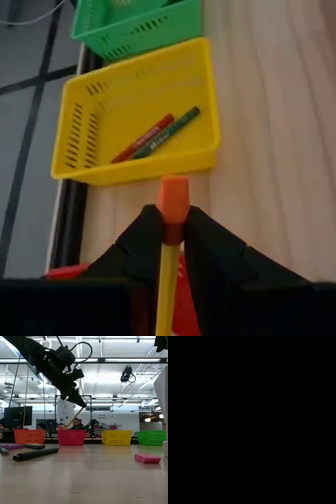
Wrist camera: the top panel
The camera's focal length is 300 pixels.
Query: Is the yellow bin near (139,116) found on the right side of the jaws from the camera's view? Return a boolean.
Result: false
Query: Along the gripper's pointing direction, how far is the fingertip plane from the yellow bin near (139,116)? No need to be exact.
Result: 23 cm
